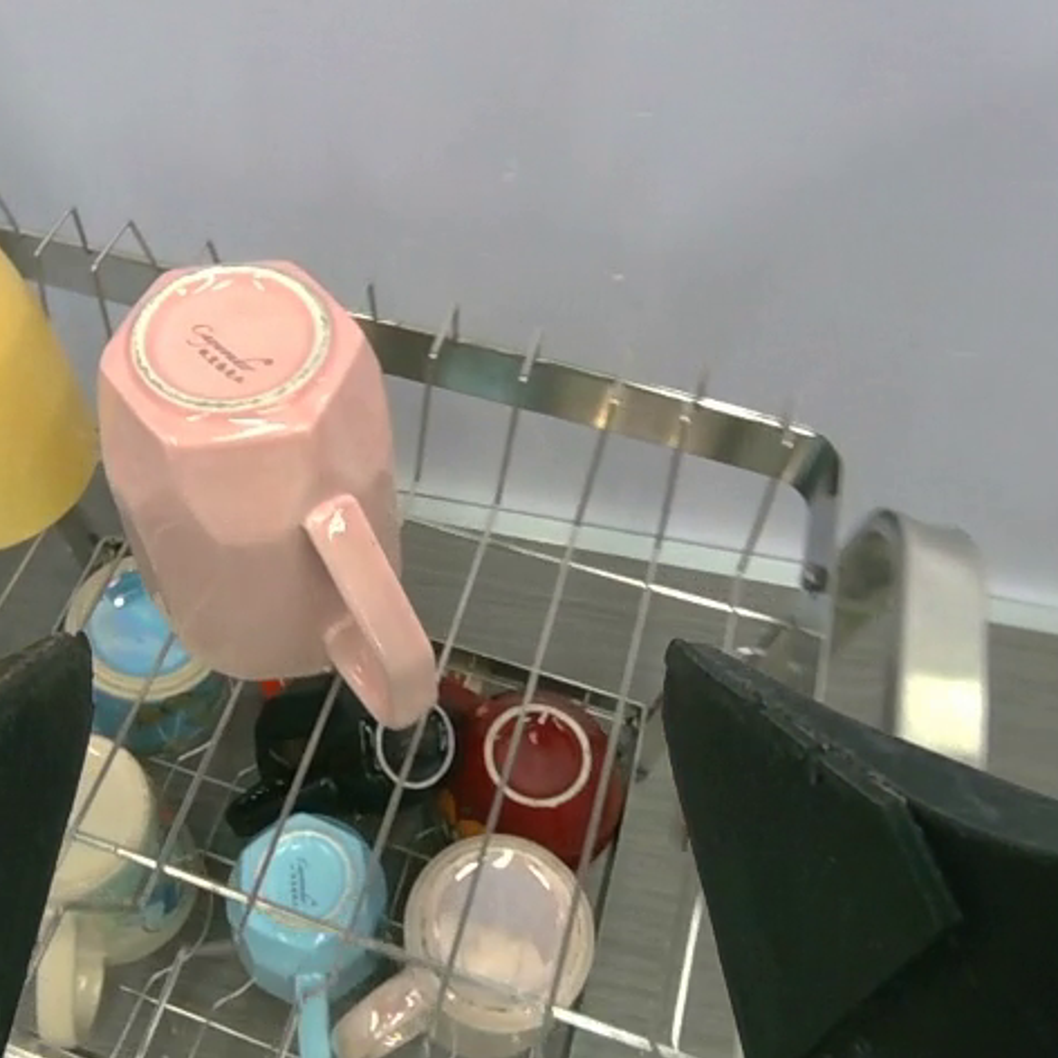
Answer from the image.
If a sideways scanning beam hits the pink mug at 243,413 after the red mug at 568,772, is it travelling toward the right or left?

left

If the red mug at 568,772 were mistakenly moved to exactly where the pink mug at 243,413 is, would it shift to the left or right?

left

